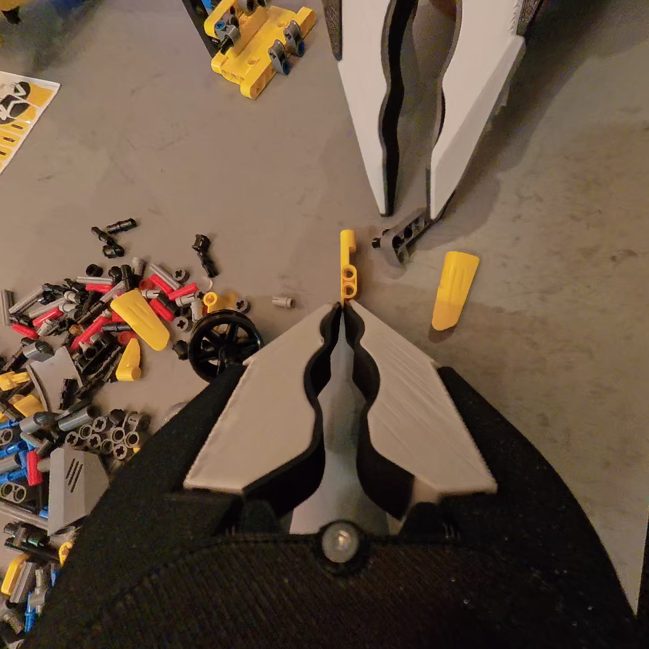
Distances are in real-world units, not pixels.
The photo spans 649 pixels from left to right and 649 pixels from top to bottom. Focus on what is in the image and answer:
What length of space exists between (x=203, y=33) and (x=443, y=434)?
0.266 meters

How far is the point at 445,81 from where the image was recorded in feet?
0.397

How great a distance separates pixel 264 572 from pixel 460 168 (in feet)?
0.492

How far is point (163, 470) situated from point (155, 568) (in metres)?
0.019

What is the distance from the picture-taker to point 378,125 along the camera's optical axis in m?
0.140

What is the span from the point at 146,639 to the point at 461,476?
0.184 ft

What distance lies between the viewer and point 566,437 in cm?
12.1

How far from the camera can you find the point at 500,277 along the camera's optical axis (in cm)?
14.6

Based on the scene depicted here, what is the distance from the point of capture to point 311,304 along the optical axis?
164 mm

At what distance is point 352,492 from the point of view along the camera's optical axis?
0.438ft

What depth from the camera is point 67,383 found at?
0.173m

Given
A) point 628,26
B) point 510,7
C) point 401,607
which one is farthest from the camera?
point 628,26

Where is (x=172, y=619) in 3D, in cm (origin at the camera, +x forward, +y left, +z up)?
(4.4, 2.0, -4.0)

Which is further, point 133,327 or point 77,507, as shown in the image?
point 133,327

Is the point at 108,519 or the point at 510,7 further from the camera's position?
the point at 510,7

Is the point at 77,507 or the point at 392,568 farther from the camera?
the point at 77,507

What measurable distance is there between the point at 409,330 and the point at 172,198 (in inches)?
6.36

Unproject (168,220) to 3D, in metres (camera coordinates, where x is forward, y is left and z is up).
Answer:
(0.199, 0.090, 0.060)

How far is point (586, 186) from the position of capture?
0.148 m

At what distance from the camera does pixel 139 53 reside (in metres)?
0.249

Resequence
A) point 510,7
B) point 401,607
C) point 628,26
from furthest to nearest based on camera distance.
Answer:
1. point 628,26
2. point 510,7
3. point 401,607

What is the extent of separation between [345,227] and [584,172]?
11.8cm

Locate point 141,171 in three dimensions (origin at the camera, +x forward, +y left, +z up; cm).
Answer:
(21.5, 11.3, 9.5)
